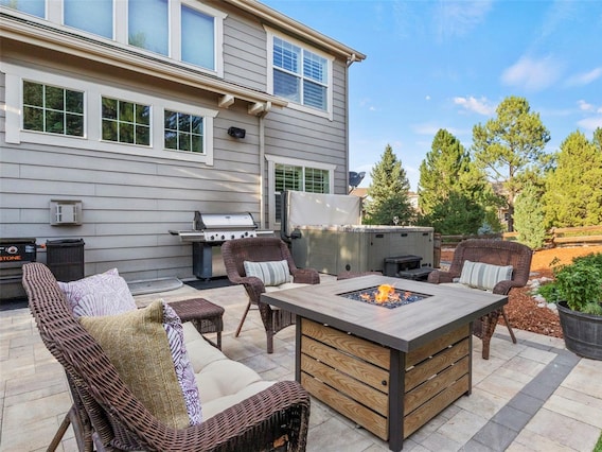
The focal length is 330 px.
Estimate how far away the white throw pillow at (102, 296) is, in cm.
154.6
